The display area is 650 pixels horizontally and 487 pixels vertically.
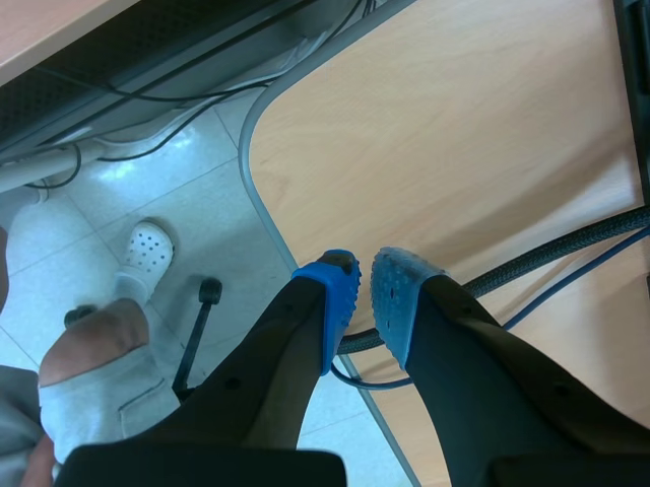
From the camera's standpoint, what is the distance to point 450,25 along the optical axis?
0.224 metres

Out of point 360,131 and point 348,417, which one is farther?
point 348,417

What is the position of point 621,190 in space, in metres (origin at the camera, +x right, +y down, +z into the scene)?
(0.195, -0.041, 0.263)

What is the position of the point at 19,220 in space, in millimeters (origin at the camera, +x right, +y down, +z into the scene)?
(-774, -77, 991)

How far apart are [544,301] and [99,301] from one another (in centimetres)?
112.6

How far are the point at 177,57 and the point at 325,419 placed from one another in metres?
1.120

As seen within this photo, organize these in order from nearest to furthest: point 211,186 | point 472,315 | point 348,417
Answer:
point 472,315 < point 211,186 < point 348,417

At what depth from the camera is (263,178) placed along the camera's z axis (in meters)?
0.258

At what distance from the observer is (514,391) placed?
6.5cm

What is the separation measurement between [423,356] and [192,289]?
1051mm

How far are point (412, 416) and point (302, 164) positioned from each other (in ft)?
0.753

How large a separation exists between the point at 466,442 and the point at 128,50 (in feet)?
1.417

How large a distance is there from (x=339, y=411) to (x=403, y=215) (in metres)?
1.091

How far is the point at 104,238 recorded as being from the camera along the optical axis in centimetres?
101.3

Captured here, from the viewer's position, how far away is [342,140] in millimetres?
249

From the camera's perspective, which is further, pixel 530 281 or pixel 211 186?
pixel 211 186

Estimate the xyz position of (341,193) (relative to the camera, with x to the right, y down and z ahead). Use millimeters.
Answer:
(9, -38, 263)

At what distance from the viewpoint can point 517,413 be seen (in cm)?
6.4

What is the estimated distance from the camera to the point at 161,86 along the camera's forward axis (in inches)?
19.07

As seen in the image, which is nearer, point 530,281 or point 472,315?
point 472,315

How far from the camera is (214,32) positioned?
37.9 cm

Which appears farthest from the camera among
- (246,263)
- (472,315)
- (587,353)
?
(246,263)

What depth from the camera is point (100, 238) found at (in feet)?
3.322
